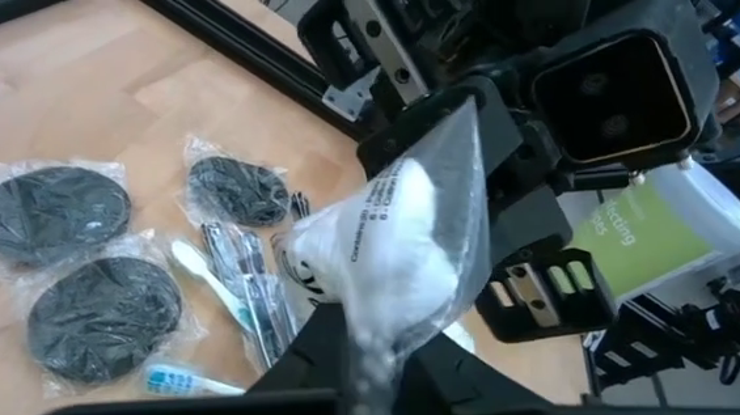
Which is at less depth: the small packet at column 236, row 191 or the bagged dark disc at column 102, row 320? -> the bagged dark disc
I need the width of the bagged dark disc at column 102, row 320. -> ~3.6 in
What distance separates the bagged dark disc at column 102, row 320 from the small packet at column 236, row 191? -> ~6.4 in
